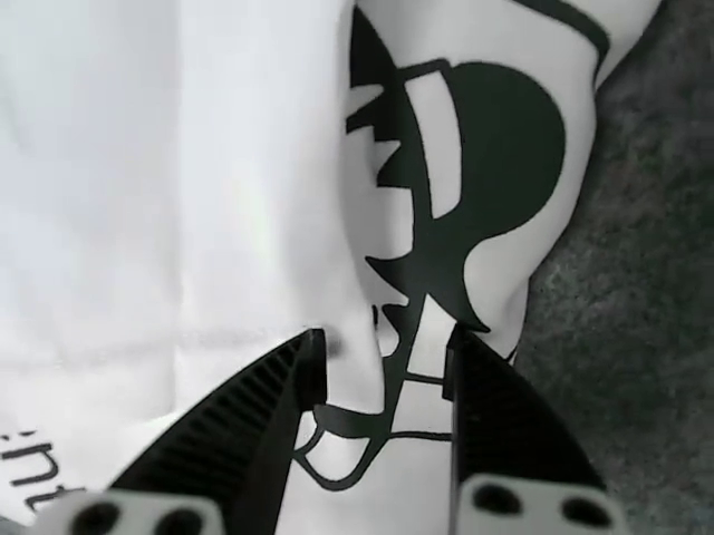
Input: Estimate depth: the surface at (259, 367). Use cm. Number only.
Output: 11
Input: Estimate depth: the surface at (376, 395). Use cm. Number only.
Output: 14
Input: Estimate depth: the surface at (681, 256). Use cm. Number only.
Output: 14
